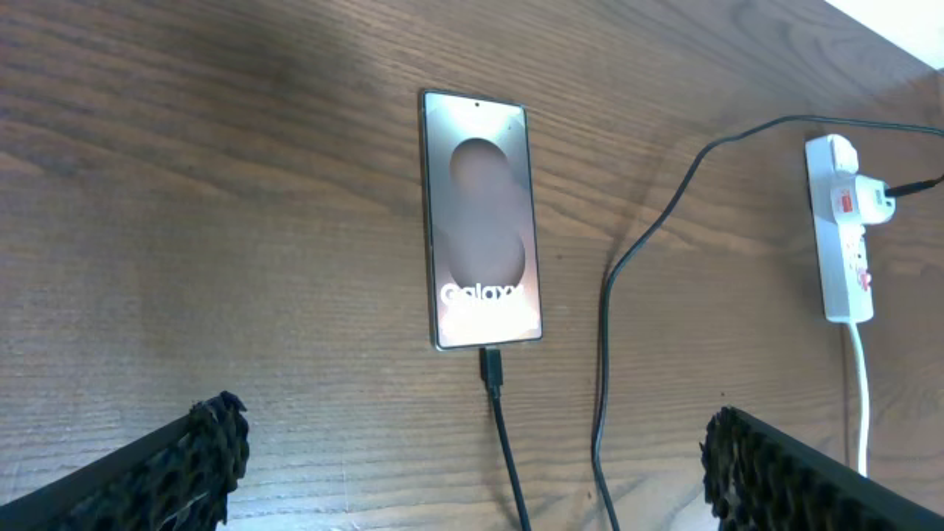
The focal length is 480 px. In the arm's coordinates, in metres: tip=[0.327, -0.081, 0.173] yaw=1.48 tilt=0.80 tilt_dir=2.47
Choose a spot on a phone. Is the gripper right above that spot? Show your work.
Phone: at (477, 157)
Going straight down, the gripper lands at: (300, 384)
Error right in the image ≈ 0.096 m
Error up in the image ≈ 0.143 m
Image right, in the arm's axes = (cos(yaw), sin(yaw)) = (cos(1.48), sin(1.48)) = (0.091, 0.996)
Image up, in the arm's axes = (-sin(yaw), cos(yaw)) = (-0.996, 0.091)
Move = error right * image right + error up * image up = 0.096 * (0.091, 0.996) + 0.143 * (-0.996, 0.091) = (-0.134, 0.109) m
Target = tip + move = (0.327, -0.081) + (-0.134, 0.109) = (0.193, 0.028) m
Length of the move = sqrt((-0.134)^2 + 0.109^2) = 0.173 m
Lined up (within 0.02 m)? 0.173 >= 0.02, so no
